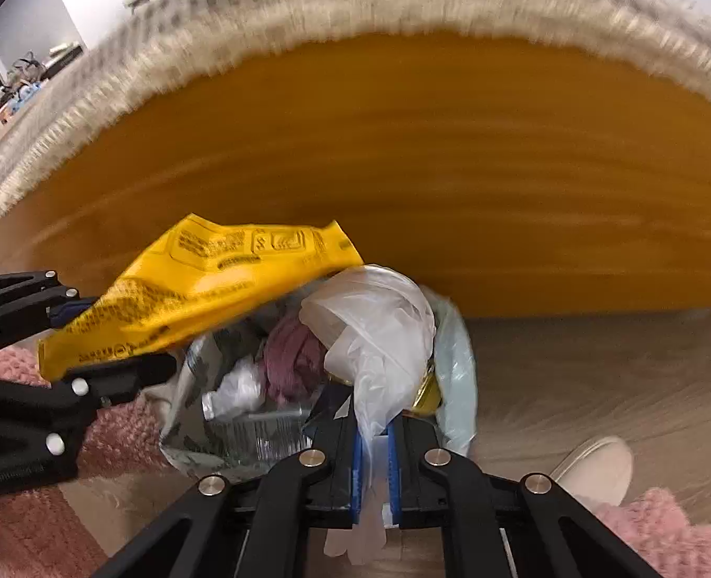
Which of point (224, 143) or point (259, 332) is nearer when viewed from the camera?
point (224, 143)

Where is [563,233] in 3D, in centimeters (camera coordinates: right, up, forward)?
(16.8, 4.9, 22.2)

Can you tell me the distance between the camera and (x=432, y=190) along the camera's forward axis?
20.6 centimetres

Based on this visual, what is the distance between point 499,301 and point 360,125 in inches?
10.06

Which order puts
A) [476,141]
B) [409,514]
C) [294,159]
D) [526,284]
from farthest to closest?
[526,284]
[294,159]
[476,141]
[409,514]

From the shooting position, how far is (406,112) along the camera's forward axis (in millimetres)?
155

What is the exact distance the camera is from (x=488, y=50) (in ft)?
0.369

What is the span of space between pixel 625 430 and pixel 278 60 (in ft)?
1.829

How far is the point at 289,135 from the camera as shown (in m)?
0.174

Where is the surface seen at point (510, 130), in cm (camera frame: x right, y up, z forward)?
(8.6, 9.2, 15.3)

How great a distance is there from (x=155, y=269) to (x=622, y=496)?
49.7 cm

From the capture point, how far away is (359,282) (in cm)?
12.2

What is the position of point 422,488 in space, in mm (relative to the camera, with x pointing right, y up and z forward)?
(16, -48, 67)

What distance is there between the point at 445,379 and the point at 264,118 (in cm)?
22.2

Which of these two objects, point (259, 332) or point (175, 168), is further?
point (259, 332)

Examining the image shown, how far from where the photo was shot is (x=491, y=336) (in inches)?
16.77

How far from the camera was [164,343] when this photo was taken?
0.105 metres

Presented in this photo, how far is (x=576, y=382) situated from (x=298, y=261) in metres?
0.437

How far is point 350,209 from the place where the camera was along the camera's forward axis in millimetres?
230

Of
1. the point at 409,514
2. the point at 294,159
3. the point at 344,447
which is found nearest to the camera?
the point at 409,514

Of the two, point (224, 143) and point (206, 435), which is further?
point (206, 435)

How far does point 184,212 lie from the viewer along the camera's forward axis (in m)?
0.235

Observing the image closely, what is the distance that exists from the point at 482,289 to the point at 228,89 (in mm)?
287
